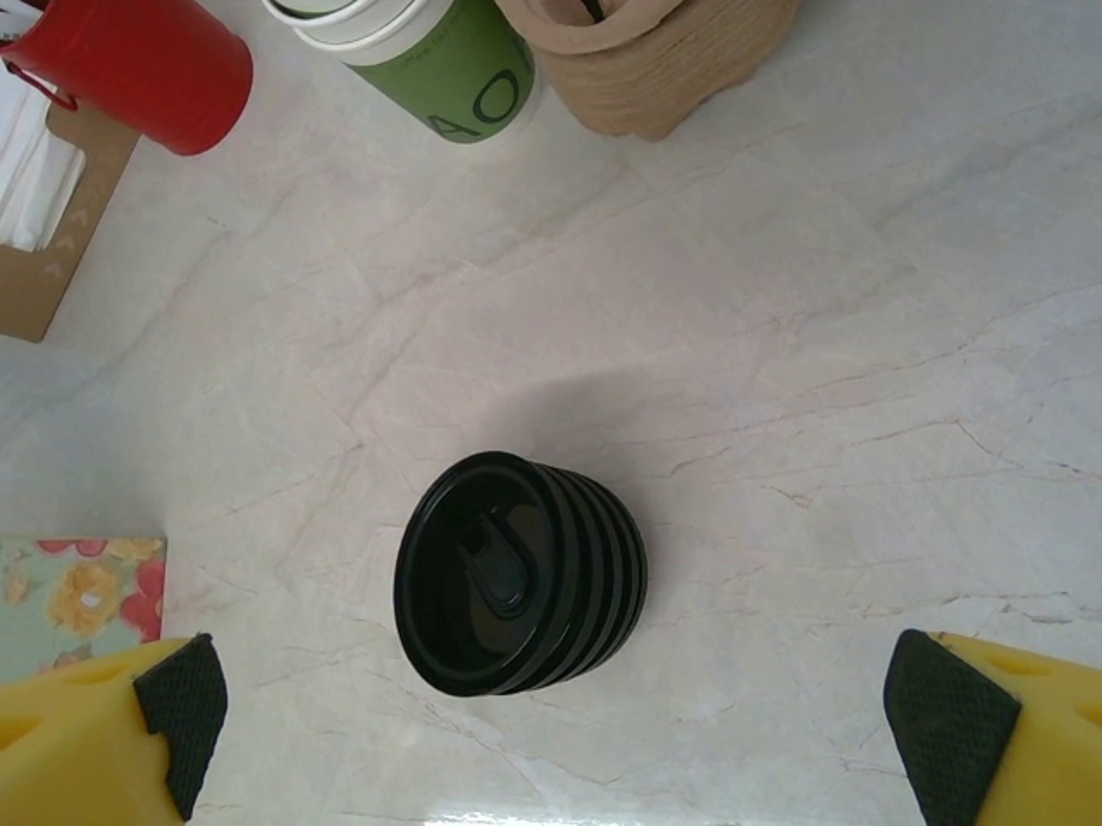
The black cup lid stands 8.1cm high.
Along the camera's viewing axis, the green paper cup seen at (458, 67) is 29.8cm out.
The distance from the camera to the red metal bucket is 40.4cm.
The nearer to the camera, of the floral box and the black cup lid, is the black cup lid.
